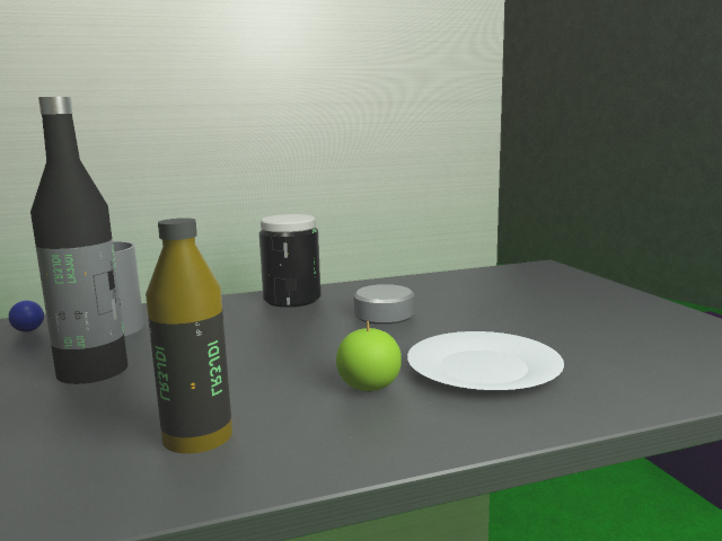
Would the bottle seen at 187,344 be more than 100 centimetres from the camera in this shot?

No.

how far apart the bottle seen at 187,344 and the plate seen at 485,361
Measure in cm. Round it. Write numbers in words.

Thirty-four centimetres.

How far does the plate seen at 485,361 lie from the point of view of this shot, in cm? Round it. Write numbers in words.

Sixty-nine centimetres.

